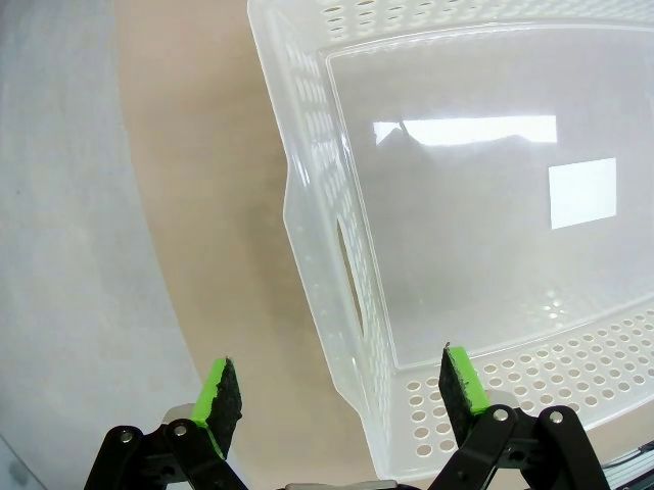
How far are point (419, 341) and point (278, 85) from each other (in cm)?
16.7

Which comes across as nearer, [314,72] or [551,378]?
[314,72]

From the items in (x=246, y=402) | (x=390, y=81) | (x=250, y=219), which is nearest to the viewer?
(x=390, y=81)

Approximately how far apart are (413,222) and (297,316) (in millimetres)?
84

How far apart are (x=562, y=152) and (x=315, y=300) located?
152 mm

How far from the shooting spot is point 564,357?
186 mm

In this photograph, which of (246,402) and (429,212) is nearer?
(429,212)

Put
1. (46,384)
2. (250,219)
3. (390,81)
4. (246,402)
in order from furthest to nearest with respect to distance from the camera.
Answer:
(46,384), (246,402), (250,219), (390,81)

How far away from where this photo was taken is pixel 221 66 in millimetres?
161

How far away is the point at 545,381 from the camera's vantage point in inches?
6.99

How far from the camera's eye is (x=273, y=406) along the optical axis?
238 mm

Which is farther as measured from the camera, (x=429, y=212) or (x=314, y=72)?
(x=429, y=212)

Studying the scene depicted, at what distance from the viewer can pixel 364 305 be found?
0.160m

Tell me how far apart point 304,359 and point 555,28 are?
23.8cm

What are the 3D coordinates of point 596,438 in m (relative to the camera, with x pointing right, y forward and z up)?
(0.247, 0.243, -0.173)

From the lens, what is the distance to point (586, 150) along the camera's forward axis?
162mm

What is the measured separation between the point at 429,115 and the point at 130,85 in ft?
0.513

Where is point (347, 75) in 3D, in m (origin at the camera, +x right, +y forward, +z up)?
(0.010, 0.160, 0.082)

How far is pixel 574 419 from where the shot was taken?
0.256ft

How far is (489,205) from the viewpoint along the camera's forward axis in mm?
178

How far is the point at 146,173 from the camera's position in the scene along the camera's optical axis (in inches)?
7.20

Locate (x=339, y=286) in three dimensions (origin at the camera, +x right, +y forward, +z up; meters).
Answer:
(0.004, 0.120, -0.012)
